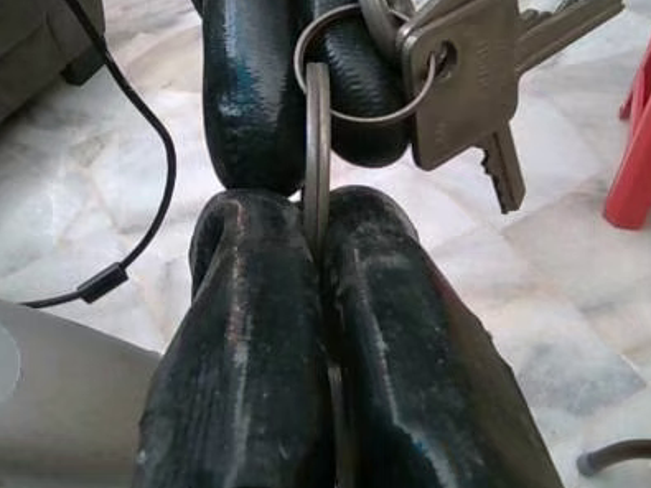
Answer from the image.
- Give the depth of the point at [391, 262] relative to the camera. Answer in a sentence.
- Along the camera's viewing axis, the point at [391, 262] is 74 millimeters out.
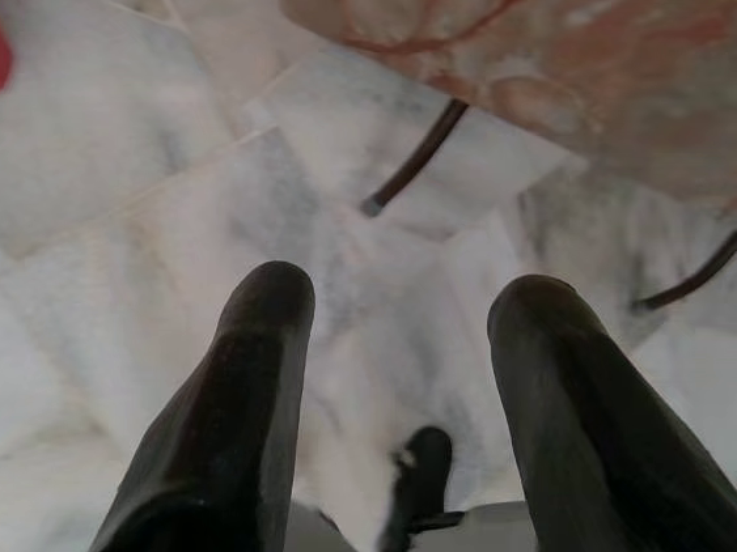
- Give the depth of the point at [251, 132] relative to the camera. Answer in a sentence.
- Along the camera's viewing axis, the point at [251, 132] is 659 millimeters out.
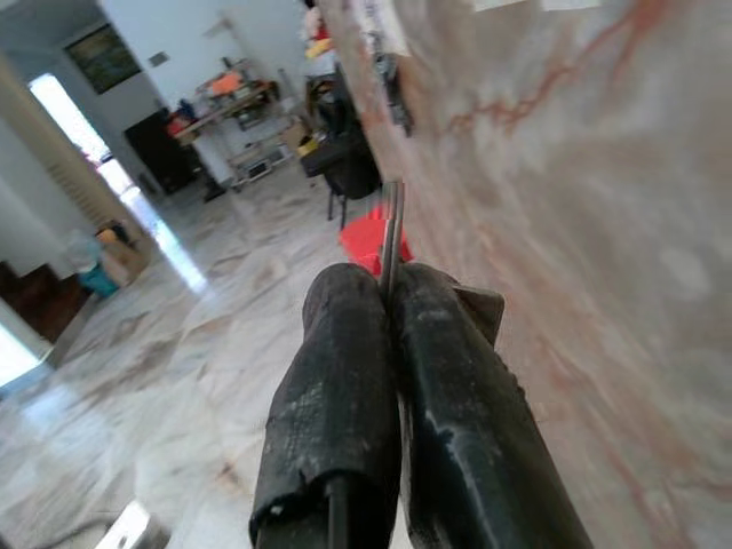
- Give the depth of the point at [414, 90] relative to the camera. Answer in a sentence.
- Along the camera's viewing axis, the point at [414, 90] is 341 millimeters out.
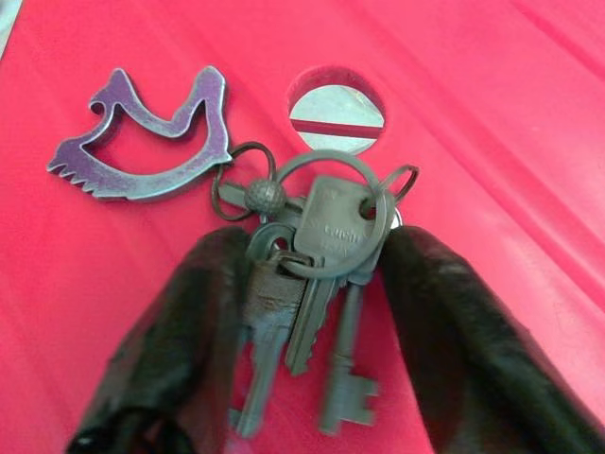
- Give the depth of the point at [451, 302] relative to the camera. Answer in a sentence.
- Along the camera's viewing axis, the point at [451, 302] is 64 millimeters out.
